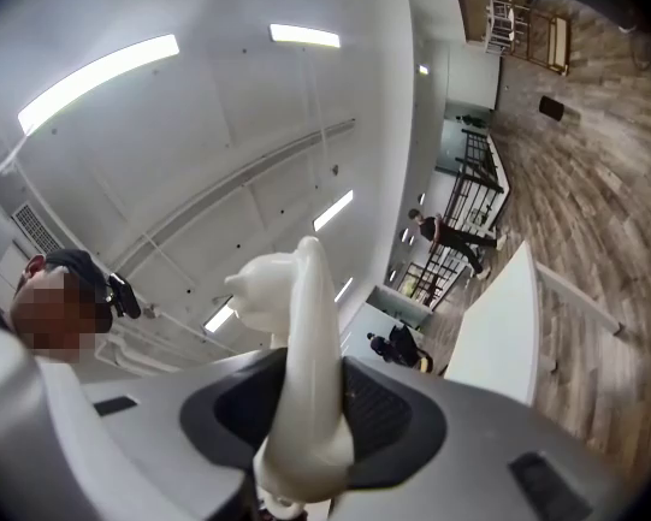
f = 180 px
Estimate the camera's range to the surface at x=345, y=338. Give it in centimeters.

The camera is 566.5 cm from the surface at x=345, y=338.

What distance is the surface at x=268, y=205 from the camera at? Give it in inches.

Close to 116.7 in.

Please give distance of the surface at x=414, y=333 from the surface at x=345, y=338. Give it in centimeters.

Looks like 223.4 cm.

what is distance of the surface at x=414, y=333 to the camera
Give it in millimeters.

Approximately 5322 mm.

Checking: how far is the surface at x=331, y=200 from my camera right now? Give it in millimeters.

Approximately 4408 mm.

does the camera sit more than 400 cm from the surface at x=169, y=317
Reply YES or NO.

NO

